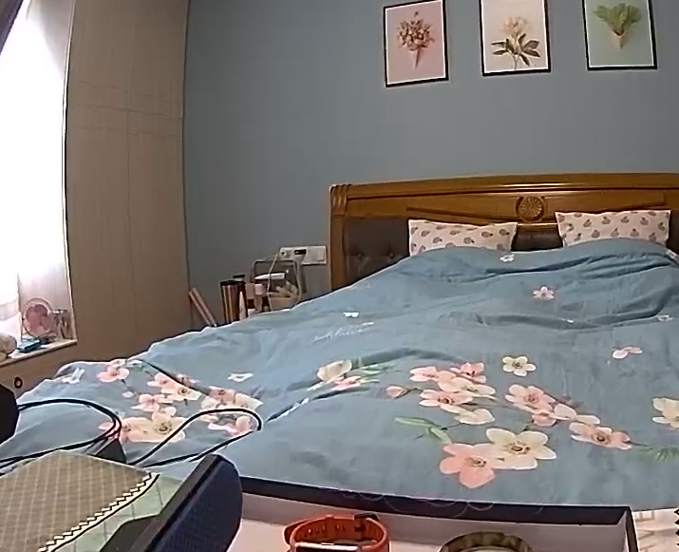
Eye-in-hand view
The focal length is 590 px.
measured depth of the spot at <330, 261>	265 cm
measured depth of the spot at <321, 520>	38 cm
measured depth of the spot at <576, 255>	193 cm
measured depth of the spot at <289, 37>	277 cm
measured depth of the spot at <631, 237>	190 cm
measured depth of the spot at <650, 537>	32 cm
